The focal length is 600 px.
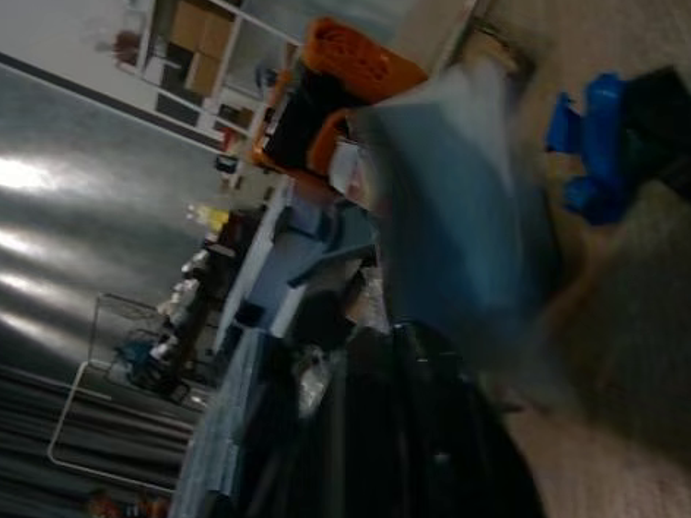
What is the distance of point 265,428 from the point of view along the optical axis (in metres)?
0.294

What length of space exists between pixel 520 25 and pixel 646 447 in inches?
7.68

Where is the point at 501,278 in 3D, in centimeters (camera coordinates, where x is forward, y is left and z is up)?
(14.2, -3.7, -0.5)

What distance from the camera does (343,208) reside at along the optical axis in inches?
14.02

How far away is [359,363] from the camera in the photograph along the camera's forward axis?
89 mm

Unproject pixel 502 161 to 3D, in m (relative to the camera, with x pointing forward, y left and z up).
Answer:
(0.147, -0.039, 0.024)

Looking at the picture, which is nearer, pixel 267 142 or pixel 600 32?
pixel 600 32

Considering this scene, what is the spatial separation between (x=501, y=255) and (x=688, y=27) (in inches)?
3.02

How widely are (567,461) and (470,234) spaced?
58mm

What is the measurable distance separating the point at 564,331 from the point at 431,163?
57 millimetres

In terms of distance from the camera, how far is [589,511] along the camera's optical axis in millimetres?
126

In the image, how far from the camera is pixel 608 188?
150mm

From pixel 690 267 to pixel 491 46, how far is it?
0.550 feet

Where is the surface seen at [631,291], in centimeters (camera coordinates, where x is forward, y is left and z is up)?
(13.8, -6.7, -0.8)

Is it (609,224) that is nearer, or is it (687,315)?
(687,315)

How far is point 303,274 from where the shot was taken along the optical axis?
1.162ft

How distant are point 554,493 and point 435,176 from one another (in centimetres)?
8.0

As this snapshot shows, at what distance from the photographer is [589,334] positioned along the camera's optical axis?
0.146 m

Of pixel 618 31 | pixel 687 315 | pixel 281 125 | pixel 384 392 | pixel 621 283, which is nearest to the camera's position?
pixel 384 392

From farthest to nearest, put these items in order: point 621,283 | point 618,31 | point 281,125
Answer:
point 281,125 → point 618,31 → point 621,283

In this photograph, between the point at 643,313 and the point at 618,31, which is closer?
the point at 643,313

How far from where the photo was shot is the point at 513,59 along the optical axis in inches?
9.50

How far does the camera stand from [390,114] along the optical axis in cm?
14.8
